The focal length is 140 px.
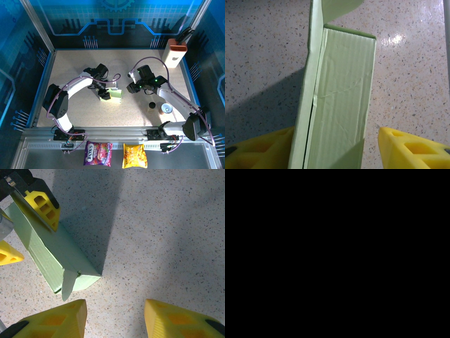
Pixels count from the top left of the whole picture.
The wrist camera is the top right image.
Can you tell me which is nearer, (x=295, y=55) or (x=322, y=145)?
(x=322, y=145)

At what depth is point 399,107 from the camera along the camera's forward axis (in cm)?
20.0

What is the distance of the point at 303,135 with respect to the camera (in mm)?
71

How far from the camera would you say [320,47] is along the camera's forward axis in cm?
8.7

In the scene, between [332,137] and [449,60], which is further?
[449,60]

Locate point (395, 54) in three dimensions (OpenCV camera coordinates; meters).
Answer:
(0.087, -0.046, 0.205)

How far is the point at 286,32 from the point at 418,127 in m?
0.235

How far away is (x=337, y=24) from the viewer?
0.197 meters

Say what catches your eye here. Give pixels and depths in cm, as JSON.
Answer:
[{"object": "paper box", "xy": [345, 92], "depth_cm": 8.9}]

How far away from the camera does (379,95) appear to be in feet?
0.649

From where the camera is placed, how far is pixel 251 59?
179 mm

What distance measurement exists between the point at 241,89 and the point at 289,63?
0.070 m

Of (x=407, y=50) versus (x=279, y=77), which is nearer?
(x=279, y=77)

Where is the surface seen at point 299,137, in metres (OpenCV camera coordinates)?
(-0.018, 0.026, 0.067)

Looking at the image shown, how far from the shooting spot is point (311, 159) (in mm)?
84

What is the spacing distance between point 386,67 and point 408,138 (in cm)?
14.6

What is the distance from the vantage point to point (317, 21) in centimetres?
7.3

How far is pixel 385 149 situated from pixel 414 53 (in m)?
0.181
